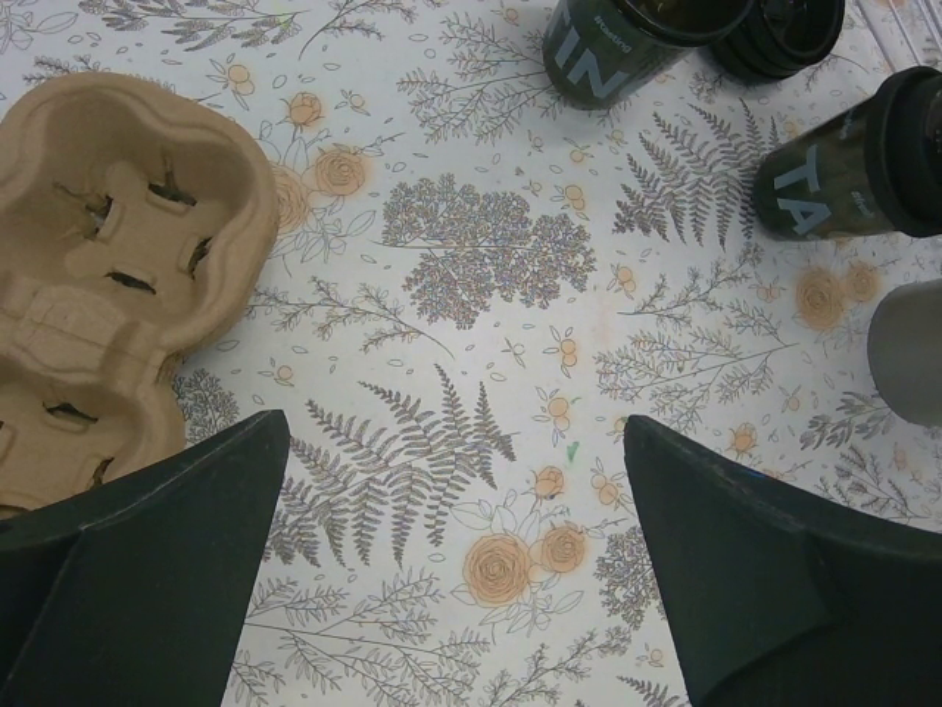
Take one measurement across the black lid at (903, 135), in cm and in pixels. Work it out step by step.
Physical size ≈ 7.9 cm
Opposite edges: (903, 72), (903, 231)
Apparent size = 231 − 72 = 159 px
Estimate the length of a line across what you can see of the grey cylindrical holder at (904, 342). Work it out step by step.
Physical size ≈ 9.4 cm
Opposite edges: (904, 286), (904, 419)
Apparent size = 419 − 286 = 133 px
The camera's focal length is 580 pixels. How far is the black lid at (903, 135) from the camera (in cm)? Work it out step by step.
Distance from the camera = focal length × physical size / apparent size = 580 × 7.9 / 159 = 28.8 cm
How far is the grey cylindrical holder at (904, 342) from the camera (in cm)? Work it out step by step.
Distance from the camera = focal length × physical size / apparent size = 580 × 9.4 / 133 = 41.0 cm
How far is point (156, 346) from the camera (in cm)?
23.0
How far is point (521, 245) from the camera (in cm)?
34.6
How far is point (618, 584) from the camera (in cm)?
34.4
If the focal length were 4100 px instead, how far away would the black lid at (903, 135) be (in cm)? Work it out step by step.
Distance from the camera = focal length × physical size / apparent size = 4100 × 7.9 / 159 = 203.7 cm
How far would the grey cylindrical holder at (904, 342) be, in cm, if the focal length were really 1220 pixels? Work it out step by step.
Distance from the camera = focal length × physical size / apparent size = 1220 × 9.4 / 133 = 86.2 cm
